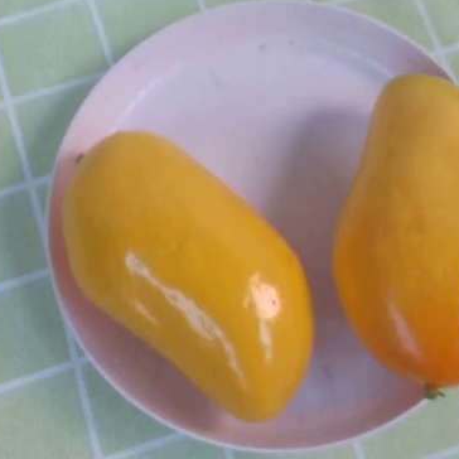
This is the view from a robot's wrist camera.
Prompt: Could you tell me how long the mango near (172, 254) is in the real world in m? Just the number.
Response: 0.109

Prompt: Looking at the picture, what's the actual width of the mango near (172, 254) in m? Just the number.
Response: 0.061

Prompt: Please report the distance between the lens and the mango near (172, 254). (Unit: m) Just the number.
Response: 0.266

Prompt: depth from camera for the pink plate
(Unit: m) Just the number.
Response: 0.341

